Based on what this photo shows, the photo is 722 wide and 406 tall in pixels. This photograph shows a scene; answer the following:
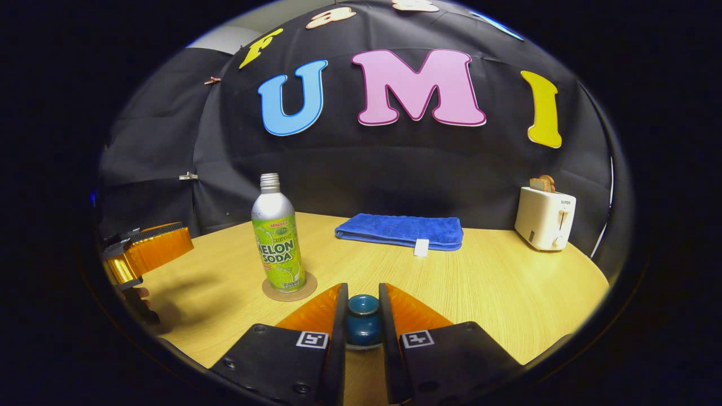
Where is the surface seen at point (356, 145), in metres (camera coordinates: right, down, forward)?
(-0.019, -0.228, 0.567)

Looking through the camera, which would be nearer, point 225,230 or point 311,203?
point 225,230

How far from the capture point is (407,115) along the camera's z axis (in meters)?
0.470

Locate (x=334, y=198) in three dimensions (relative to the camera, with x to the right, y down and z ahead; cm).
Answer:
(-10.2, -3.8, 68.0)

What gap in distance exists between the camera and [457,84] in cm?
35.6

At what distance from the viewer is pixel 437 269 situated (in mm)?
327

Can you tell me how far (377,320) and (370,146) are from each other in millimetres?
548

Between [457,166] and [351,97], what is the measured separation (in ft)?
1.380

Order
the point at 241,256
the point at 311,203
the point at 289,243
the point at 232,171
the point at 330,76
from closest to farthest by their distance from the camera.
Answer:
the point at 289,243
the point at 241,256
the point at 330,76
the point at 311,203
the point at 232,171

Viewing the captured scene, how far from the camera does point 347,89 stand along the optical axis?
0.490 m

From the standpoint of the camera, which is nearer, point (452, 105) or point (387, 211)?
point (452, 105)

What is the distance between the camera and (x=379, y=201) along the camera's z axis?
626mm

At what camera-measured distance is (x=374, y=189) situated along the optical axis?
2.010ft

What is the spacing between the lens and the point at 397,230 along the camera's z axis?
0.514m

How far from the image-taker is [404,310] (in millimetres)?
94

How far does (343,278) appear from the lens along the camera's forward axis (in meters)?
0.311

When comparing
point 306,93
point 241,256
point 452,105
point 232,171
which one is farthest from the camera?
point 232,171

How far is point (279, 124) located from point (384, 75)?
0.458 m

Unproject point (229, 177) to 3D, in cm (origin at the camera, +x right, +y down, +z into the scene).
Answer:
(-72.9, -18.7, 79.8)

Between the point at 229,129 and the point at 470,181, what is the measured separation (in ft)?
3.907

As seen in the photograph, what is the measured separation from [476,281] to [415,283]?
0.119 metres

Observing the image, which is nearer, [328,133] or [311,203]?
[328,133]

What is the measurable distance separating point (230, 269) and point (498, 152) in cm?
77.3
